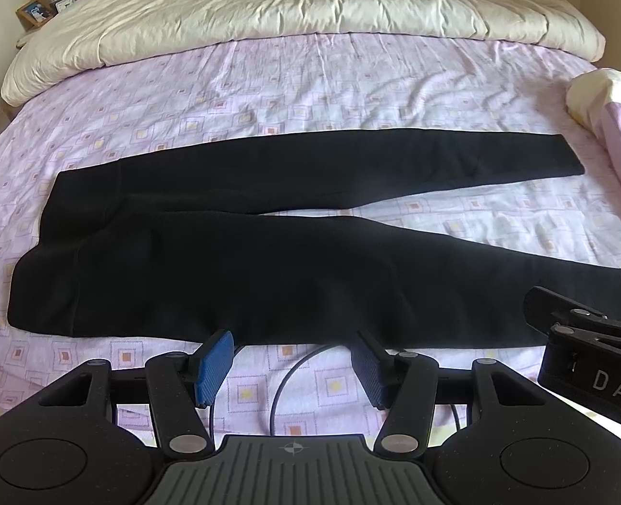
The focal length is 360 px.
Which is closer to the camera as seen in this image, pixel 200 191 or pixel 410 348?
pixel 410 348

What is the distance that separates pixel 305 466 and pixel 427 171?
1.379 ft

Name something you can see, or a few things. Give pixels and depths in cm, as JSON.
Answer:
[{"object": "pink patterned bed sheet", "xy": [297, 79], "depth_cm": 55.5}, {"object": "cream duvet", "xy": [297, 6], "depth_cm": 60.5}]

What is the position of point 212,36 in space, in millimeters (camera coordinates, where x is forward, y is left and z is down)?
(624, 196, -448)

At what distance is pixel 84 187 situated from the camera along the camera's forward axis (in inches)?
16.17

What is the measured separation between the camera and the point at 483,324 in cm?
31.3

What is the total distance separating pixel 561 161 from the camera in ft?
1.433

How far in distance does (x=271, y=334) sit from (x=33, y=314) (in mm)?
290

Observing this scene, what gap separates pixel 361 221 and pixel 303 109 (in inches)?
8.99

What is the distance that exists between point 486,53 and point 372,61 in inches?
11.37

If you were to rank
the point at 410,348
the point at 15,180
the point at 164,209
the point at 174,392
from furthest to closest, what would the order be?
the point at 15,180 → the point at 164,209 → the point at 410,348 → the point at 174,392

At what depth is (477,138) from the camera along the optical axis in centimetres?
46.1

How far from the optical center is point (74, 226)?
37.7 cm

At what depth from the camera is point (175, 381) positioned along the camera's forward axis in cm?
8.1

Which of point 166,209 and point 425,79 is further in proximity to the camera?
point 425,79

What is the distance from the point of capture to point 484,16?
0.618 meters

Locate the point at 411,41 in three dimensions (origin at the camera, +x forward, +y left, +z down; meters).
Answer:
(0.647, -0.221, -0.450)

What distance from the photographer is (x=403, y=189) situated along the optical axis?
1.332 ft
